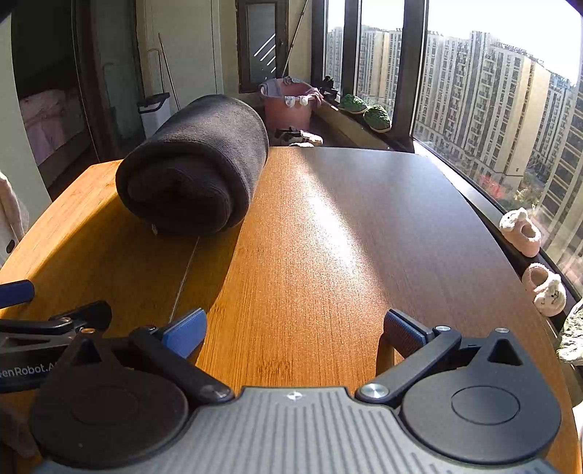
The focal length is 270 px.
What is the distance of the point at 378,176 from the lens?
28.5 cm

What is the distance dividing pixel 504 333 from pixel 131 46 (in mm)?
2683

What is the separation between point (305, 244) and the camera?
202 millimetres

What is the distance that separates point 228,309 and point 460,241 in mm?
194

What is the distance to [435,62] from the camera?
843mm

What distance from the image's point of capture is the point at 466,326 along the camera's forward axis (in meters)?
0.145

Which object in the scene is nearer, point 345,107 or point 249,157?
point 249,157

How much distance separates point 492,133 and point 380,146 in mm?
605

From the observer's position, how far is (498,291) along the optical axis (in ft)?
0.538

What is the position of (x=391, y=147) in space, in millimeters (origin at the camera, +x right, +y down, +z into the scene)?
(450, -478, 1175)

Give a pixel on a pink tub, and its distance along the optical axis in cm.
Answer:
(288, 105), 165.3 cm

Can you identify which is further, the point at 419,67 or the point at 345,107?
the point at 345,107

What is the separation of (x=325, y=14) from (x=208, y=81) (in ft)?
3.833

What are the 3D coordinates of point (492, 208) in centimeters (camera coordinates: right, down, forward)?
(66.3, -13.6, 74.1)

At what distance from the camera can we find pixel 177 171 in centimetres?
14.9

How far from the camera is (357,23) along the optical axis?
4.132ft

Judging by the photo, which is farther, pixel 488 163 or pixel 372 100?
pixel 372 100

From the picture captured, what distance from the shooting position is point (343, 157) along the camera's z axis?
12.51 inches
